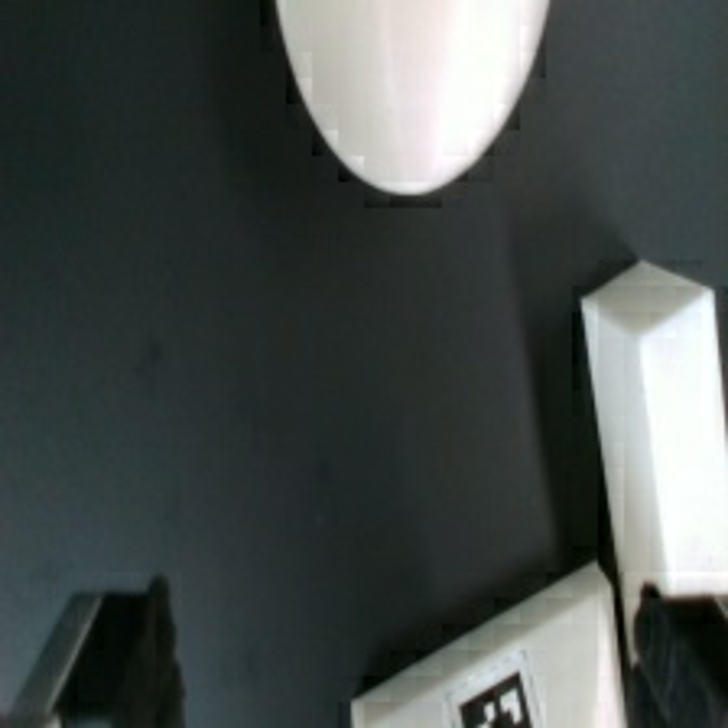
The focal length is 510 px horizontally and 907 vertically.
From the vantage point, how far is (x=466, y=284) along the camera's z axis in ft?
0.512

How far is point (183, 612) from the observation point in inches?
6.34

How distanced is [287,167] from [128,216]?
0.045 m

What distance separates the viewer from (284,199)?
0.483 feet

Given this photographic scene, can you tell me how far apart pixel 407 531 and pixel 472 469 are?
24 mm

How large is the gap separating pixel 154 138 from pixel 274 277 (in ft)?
0.126

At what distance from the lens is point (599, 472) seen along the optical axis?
6.63 inches

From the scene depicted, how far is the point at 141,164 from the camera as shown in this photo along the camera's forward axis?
0.142m

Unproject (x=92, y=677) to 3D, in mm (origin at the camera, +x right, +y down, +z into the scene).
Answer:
(-36, 24, 68)

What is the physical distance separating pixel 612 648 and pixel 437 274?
3.49 inches

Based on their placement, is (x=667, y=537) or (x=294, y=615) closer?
(x=667, y=537)

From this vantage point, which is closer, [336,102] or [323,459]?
[336,102]

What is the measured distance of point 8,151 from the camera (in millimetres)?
138

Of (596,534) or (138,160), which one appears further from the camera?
(596,534)

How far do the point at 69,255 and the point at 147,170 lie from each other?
0.084 ft

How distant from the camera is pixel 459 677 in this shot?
0.532 feet

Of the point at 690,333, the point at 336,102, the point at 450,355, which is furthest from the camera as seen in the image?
the point at 450,355

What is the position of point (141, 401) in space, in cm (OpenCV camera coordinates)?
(-6.7, 0.7, 15.1)

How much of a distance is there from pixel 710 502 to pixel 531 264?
5.9 centimetres

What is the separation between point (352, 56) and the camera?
9.9 centimetres

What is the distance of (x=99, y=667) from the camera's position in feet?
0.226

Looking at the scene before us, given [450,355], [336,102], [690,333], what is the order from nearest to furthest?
[336,102] < [690,333] < [450,355]

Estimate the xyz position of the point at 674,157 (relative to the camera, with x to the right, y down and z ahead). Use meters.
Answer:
(0.093, -0.034, 0.157)
